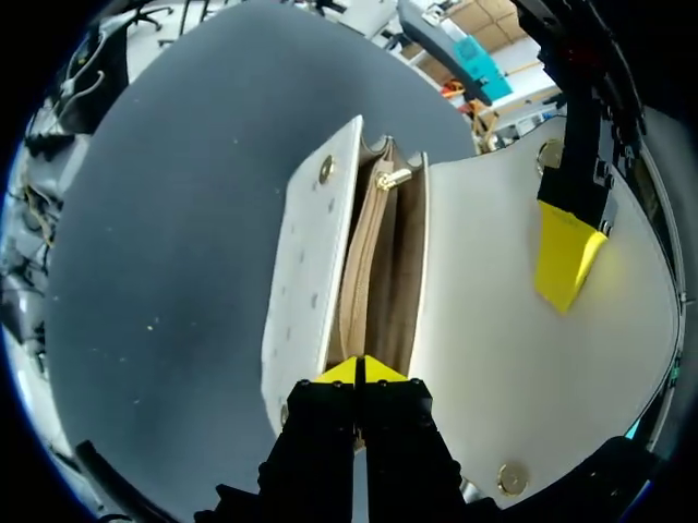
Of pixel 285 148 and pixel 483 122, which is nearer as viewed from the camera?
pixel 285 148

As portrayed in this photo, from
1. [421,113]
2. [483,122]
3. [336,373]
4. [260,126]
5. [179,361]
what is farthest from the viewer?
[483,122]

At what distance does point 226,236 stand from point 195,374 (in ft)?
0.404

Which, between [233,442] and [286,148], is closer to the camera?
[233,442]

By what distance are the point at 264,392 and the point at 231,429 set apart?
0.056 metres

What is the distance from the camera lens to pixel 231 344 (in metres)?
0.169

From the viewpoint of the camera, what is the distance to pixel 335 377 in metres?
0.087

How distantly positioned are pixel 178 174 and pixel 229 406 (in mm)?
215

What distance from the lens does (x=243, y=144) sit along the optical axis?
18.6cm

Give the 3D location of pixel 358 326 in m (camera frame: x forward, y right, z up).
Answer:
(0.111, -0.001, -0.027)

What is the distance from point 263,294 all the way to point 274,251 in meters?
0.041

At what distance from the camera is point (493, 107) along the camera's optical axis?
222.0 cm

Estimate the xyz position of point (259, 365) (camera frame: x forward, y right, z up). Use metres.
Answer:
(0.180, -0.091, -0.084)

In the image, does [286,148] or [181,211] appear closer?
[181,211]

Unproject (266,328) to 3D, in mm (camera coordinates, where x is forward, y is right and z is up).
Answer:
(184, -81, -49)

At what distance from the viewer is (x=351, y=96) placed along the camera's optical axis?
27.7cm

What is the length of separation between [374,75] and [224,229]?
0.385 meters

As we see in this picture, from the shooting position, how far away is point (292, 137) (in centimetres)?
21.9

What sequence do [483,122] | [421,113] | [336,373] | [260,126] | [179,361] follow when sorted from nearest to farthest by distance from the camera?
1. [336,373]
2. [179,361]
3. [260,126]
4. [421,113]
5. [483,122]

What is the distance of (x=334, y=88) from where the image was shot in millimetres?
259

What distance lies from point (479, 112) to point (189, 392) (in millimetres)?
3781

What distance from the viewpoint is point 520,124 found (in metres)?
2.208

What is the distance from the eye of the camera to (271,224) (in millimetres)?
201
